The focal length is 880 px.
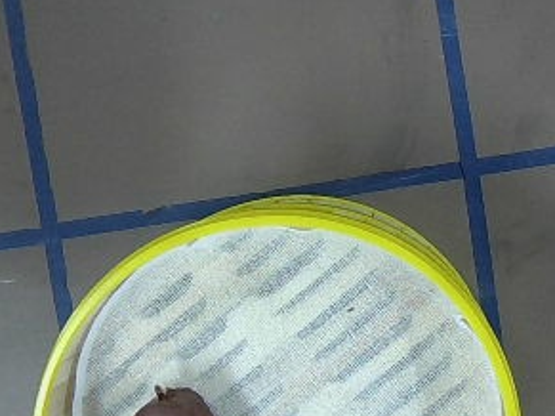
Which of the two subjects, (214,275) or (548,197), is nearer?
(214,275)

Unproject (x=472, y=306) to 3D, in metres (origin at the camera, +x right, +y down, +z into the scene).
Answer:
(0.085, 0.044, 0.382)

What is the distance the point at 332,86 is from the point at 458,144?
0.079 metres

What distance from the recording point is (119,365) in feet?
1.481

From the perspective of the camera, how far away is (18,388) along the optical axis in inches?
21.47

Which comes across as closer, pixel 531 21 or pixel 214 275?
pixel 214 275

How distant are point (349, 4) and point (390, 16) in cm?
2.4

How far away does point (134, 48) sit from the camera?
0.521 m

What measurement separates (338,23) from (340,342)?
18.2cm

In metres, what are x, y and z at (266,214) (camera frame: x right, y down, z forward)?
(-0.005, 0.003, 0.395)

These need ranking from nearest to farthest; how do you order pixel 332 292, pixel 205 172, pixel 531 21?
1. pixel 332 292
2. pixel 531 21
3. pixel 205 172

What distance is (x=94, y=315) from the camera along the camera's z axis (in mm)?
428

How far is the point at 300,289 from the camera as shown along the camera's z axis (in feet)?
1.457

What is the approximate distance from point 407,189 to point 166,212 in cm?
13.9

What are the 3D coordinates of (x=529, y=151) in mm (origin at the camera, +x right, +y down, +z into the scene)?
(144, -33, 492)

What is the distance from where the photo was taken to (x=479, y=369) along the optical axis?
0.420 meters

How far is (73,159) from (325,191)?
0.476 ft

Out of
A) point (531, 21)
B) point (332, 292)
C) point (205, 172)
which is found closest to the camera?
point (332, 292)

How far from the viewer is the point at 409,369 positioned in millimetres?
435

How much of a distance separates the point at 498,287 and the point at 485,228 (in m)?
0.036

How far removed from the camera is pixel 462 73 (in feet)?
1.622

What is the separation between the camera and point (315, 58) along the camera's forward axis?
0.506 meters

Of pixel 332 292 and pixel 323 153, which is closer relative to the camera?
pixel 332 292
